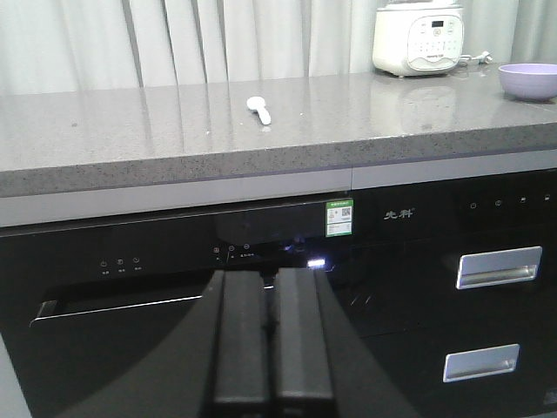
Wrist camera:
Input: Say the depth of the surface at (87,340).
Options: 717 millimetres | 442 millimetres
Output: 717 millimetres
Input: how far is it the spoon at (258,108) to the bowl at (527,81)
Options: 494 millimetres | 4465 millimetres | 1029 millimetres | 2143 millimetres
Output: 494 millimetres
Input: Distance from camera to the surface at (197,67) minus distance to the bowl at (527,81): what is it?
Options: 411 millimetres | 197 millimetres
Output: 411 millimetres
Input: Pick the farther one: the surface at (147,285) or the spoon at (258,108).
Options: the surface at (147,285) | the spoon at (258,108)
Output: the spoon at (258,108)
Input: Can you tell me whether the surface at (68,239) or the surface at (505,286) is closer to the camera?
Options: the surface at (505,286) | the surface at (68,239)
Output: the surface at (68,239)
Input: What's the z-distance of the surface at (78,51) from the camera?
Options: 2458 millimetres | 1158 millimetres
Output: 1158 millimetres
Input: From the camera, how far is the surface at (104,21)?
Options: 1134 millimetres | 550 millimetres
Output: 1134 millimetres
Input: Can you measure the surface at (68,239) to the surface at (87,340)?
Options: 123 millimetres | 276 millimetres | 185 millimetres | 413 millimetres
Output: 185 millimetres
